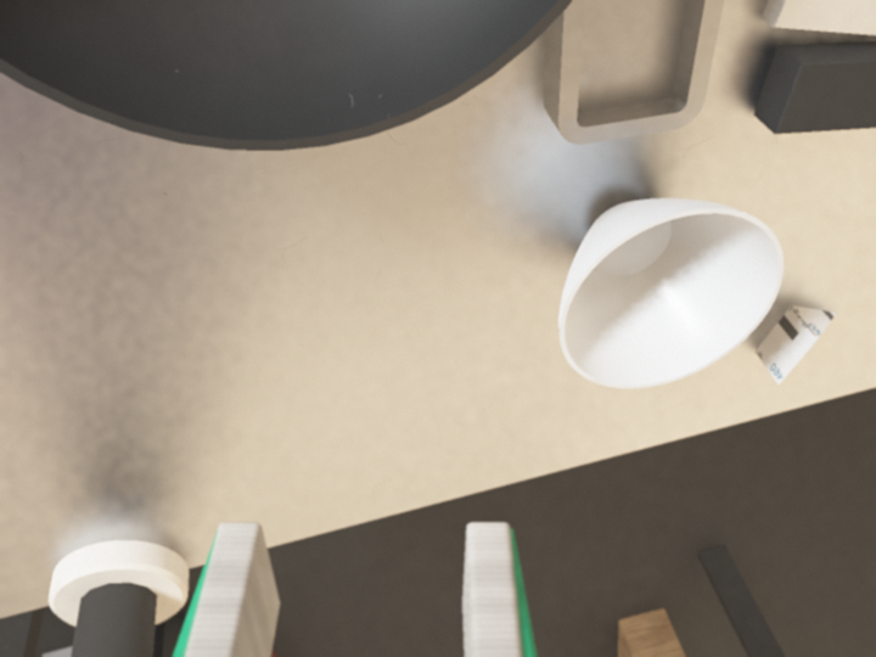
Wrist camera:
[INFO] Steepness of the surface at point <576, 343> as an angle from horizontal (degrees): 67 deg
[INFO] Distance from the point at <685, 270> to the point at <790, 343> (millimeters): 119 millimeters
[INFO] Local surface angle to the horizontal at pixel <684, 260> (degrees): 56 deg
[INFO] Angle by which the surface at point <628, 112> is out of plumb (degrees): 0 deg
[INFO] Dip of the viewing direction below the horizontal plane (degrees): 46 deg
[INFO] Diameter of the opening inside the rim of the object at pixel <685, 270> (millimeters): 110 millimeters
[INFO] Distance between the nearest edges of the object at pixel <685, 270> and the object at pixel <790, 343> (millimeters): 95 millimeters
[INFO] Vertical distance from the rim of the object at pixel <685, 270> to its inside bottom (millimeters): 56 millimeters
